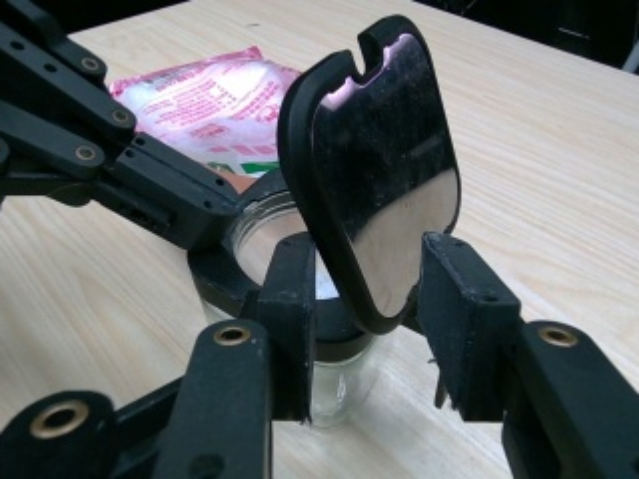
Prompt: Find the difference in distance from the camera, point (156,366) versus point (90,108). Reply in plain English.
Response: 8.0 centimeters, approximately.

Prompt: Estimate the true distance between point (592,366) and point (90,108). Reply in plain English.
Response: Somewhere around 14.2 centimeters.

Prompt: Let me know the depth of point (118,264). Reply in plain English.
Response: Around 25.6 centimeters.

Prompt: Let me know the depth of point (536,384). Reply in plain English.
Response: About 6.1 centimeters from the camera.

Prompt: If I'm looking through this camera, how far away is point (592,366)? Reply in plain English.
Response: It's 6.0 centimeters away.

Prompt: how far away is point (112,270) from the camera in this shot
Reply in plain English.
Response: The depth is 25.2 centimeters.

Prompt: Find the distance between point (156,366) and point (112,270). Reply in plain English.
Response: Somewhere around 7.1 centimeters.

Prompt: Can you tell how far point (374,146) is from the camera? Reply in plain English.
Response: It's roughly 12.4 centimeters from the lens.

